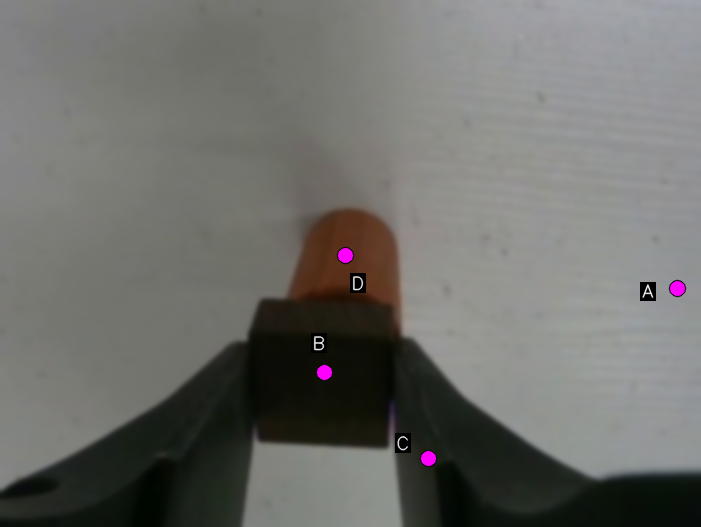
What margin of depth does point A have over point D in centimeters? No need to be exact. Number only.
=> 4
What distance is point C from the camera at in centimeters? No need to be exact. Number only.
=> 8
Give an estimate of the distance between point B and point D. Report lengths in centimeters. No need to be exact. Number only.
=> 4
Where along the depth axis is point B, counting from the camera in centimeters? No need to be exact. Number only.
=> 14
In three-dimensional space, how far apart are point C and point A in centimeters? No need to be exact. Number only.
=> 16
